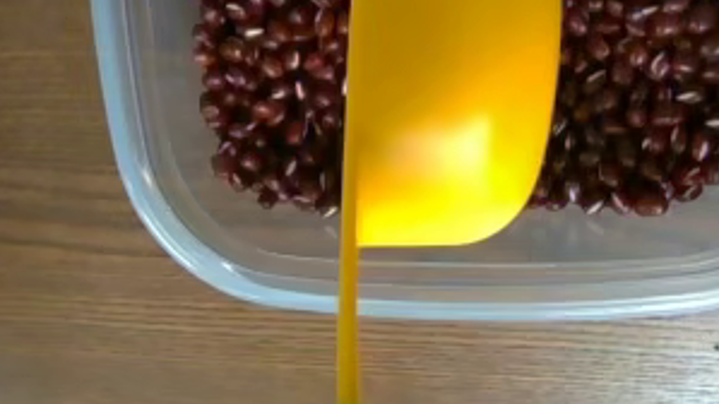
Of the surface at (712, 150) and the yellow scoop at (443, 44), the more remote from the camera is the surface at (712, 150).
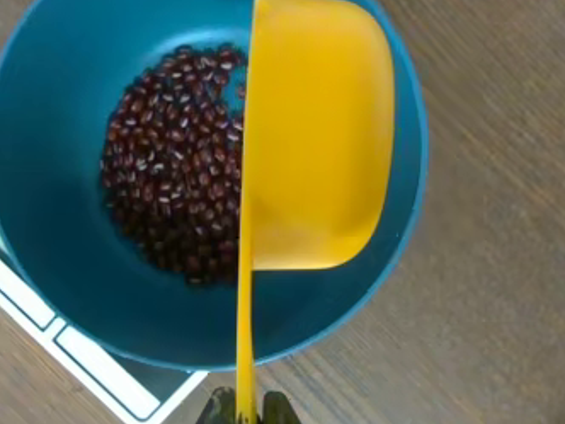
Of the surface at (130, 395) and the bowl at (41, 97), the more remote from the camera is the surface at (130, 395).
